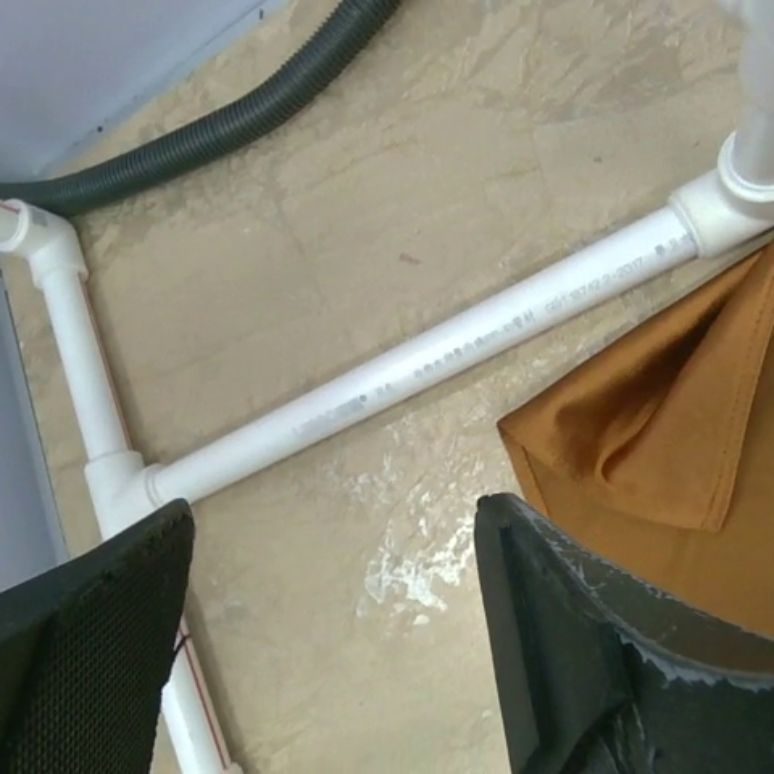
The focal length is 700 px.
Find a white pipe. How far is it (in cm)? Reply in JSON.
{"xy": [644, 249], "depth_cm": 29.3}
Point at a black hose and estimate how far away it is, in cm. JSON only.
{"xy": [197, 144], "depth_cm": 40.2}
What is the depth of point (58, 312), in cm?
42.8
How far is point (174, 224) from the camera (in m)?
0.43
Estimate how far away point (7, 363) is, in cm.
50.8
